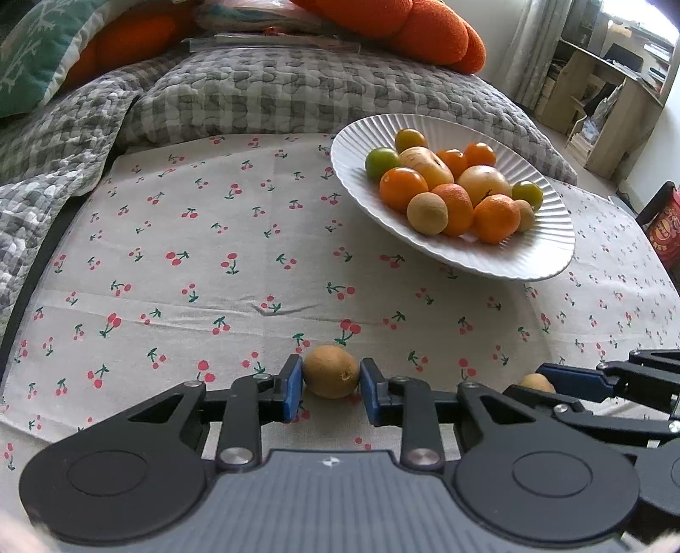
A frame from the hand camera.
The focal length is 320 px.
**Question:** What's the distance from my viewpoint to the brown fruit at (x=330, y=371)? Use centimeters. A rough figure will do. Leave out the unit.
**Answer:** 14

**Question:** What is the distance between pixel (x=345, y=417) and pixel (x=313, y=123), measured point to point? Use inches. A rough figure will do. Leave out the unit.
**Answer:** 11

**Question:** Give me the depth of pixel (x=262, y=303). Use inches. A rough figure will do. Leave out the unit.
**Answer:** 8

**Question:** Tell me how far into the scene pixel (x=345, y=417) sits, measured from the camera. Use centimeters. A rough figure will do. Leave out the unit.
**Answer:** 16

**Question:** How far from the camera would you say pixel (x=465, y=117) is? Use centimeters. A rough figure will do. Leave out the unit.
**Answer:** 31

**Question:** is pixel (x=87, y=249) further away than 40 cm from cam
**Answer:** No

